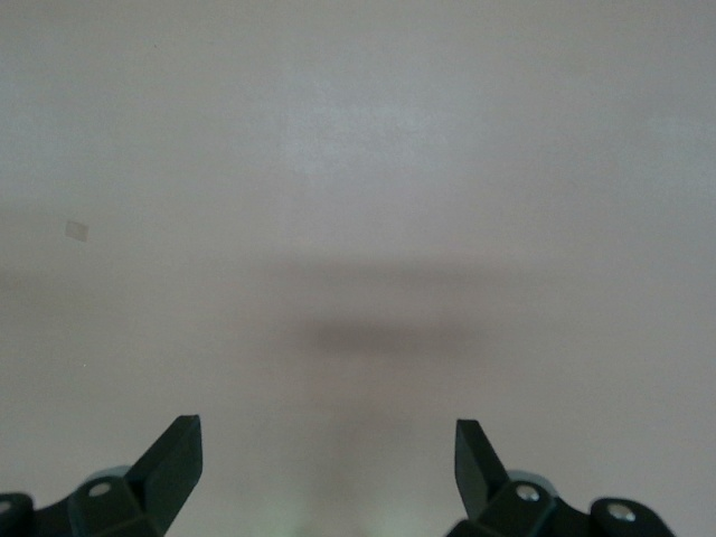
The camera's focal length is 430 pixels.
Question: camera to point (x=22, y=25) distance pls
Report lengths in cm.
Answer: It's roughly 53.4 cm from the lens.

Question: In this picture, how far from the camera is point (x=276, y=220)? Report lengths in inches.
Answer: It's roughly 22.4 in from the lens.

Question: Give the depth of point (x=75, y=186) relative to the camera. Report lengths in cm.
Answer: Roughly 56.8 cm from the viewpoint.

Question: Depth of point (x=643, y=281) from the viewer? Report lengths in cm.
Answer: It's about 57.1 cm away.

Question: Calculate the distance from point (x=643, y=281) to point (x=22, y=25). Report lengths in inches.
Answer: roughly 33.8 in

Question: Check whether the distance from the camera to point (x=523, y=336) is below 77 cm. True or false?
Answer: true

